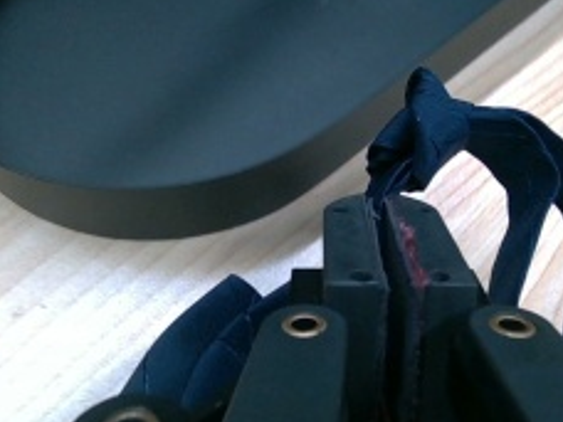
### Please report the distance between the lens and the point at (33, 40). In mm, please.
Along the camera's viewing axis, the point at (33, 40) is 198 millimetres out.

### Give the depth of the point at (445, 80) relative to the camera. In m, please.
Along the camera's viewing axis, the point at (445, 80) is 0.185 metres out.

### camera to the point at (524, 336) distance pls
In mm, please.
From the lens, the point at (524, 336) is about 66 millimetres away.

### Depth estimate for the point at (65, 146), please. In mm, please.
From where the picture was taken, the point at (65, 146) is about 177 millimetres away.

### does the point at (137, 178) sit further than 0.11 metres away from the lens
yes

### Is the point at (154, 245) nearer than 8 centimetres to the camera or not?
no

